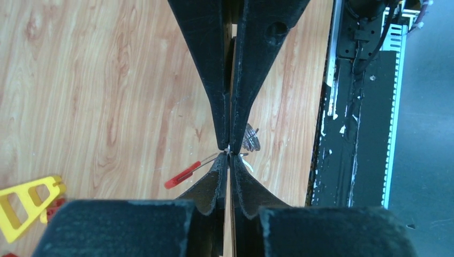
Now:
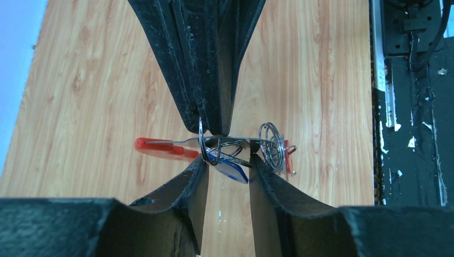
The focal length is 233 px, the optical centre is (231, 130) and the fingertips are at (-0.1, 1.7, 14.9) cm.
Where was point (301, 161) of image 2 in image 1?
[260, 136]
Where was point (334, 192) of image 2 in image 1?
[282, 163]
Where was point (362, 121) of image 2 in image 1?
[311, 109]
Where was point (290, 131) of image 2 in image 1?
[254, 110]
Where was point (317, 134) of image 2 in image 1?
[275, 115]
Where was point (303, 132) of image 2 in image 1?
[264, 112]
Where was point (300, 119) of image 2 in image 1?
[263, 101]
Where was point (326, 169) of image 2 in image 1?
[279, 144]
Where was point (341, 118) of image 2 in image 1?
[295, 104]
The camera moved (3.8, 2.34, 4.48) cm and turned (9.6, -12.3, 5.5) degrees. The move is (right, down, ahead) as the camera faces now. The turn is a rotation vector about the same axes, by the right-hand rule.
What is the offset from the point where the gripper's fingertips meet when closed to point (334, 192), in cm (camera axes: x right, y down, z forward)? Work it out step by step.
Same point in image 1: (282, 163)
Lens distortion: small, but the parallax is too slight for a reliable depth
Depth by eye: about 31.9 cm
Right of the camera: about 14.3 cm
Down from the camera: about 8.6 cm
From the fingertips = (right, down, depth) - fingertips = (14.3, 8.6, 31.9) - (-0.1, 1.7, 14.9) = (14.4, 6.9, 17.0) cm
Is that point where the fingertips would close? no
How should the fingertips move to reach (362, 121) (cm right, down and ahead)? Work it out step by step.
Same point in image 1: (311, 109)
Lens distortion: small
Without the rotation = (311, 109) rotated by (-9.6, 12.3, -5.5) degrees = (371, 137)
Shift in y = 137 - 121 = 16 px
Pixels from centre = 137 - 130 = 7 px
Depth = (focal length * move down - pixels from centre * move ahead) / shift = (233 * 2.34 - 7 * 4.48) / 16 = (545.22 - 31.36) / 16 = 513.86 / 16 = 32.1 cm
Right of the camera: about 18.3 cm
Down from the camera: about -1.2 cm
From the fingertips = (right, down, depth) - fingertips = (18.3, -1.2, 32.1) - (-0.1, 1.7, 14.9) = (18.4, -2.9, 17.2) cm
Is that point where the fingertips would close? no
